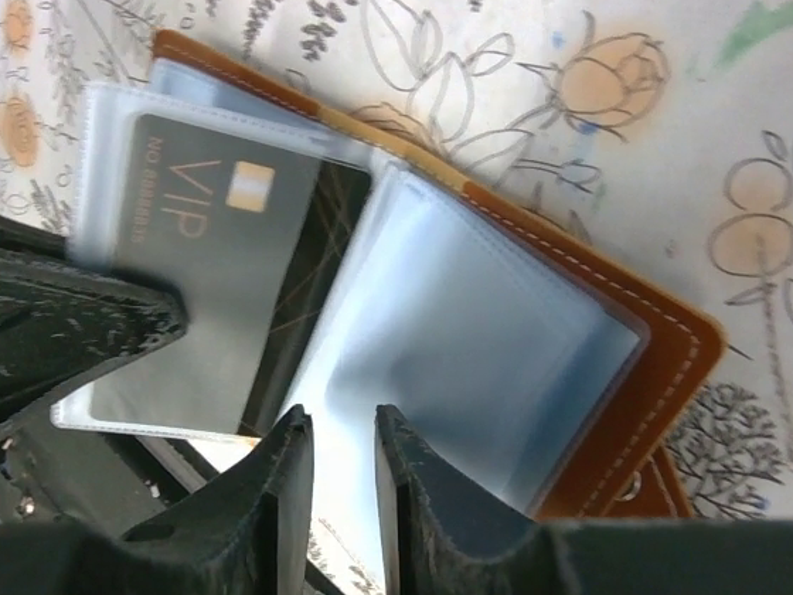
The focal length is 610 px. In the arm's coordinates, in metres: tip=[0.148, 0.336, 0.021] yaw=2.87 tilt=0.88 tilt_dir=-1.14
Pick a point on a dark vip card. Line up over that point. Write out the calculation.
Dark vip card: pixel (242, 208)
Going straight down, the gripper lands at: (362, 409)
Error right in the picture ≈ -0.019 m
Error up in the picture ≈ 0.050 m
Picture right, in the arm's axes = (cos(yaw), sin(yaw)) = (cos(2.87), sin(2.87)) = (-0.963, 0.268)
Picture up, in the arm's axes = (-sin(yaw), cos(yaw)) = (-0.268, -0.963)
Move = error right · picture right + error up · picture up = -0.019 · (-0.963, 0.268) + 0.050 · (-0.268, -0.963) = (0.005, -0.053) m
Target = tip + move = (0.148, 0.336) + (0.005, -0.053) = (0.153, 0.283) m
Distance to move = √(0.005² + (-0.053)²) = 0.053 m
Lined up before moving (within 0.02 m)? 0.053 ≥ 0.02, so no
